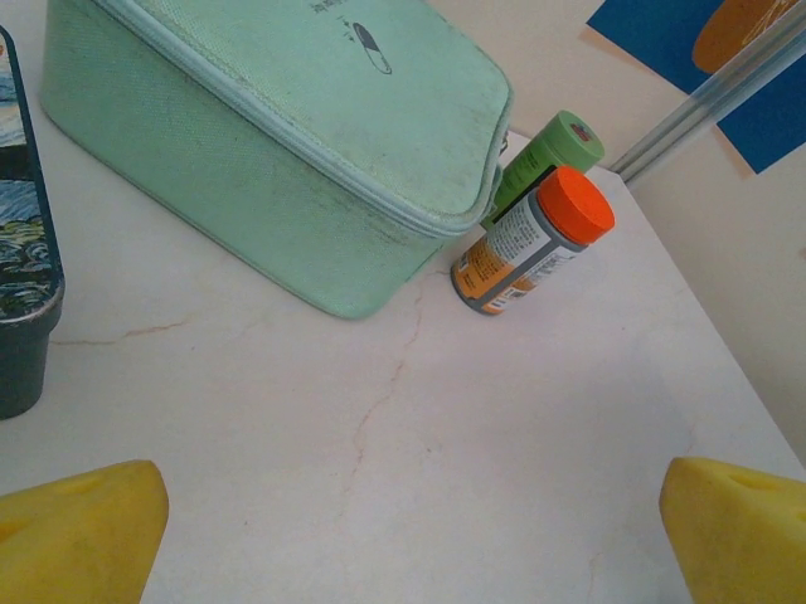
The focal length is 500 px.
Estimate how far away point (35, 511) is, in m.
0.072
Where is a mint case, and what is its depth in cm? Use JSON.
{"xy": [278, 140], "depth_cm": 21.9}
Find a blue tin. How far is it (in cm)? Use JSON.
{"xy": [19, 290], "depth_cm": 13.4}
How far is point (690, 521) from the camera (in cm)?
8.5
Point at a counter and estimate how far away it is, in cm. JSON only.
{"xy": [379, 478], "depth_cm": 24.9}
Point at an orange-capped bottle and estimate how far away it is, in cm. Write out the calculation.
Location: (529, 246)
Endpoints: (466, 301), (596, 188)
Apparent size = sqrt((596 - 466)^2 + (301 - 188)^2) = 172 px
True size: about 11.5 cm
Depth = focal length * true size / apparent size = 500 * 11.5 / 172 = 33.4 cm
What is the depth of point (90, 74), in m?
0.224
